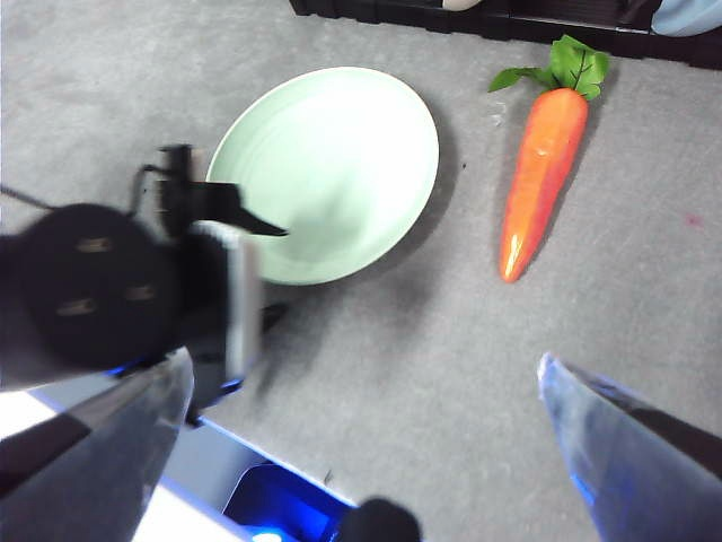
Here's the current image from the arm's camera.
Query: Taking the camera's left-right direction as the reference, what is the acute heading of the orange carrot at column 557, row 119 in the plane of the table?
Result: 65 deg
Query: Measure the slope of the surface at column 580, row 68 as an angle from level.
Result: 25 deg
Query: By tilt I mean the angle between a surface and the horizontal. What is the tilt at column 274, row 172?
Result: 4 deg
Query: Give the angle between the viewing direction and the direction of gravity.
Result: 28 deg
